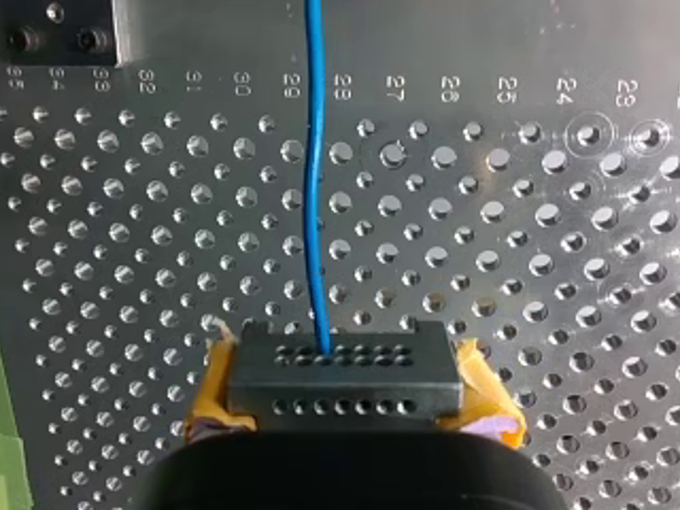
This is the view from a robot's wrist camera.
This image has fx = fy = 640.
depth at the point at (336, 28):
23.7 cm
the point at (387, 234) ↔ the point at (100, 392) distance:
16.8 cm
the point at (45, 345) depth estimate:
31.4 cm
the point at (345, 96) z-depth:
24.5 cm
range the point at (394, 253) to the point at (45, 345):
18.1 cm
